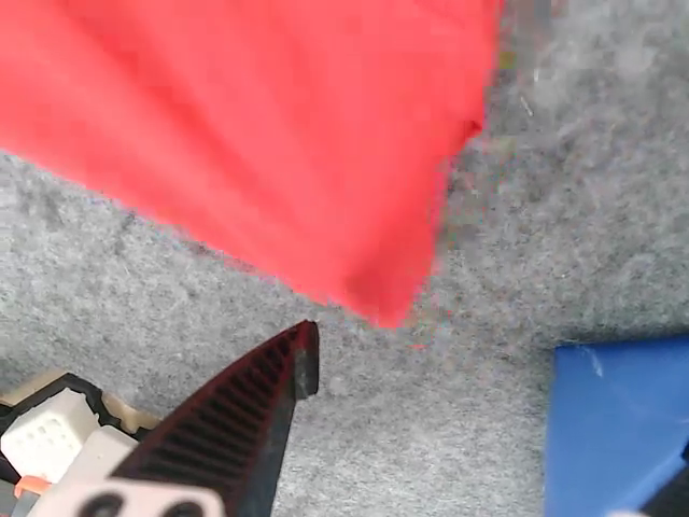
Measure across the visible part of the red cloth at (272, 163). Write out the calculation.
Actual size ~ 14.4 cm
Opposite edges: (36, 163), (447, 163)
Size in pixels = 447 - 36 = 411 px
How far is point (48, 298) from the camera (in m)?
0.21
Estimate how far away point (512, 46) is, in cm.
13.4
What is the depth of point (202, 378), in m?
0.22
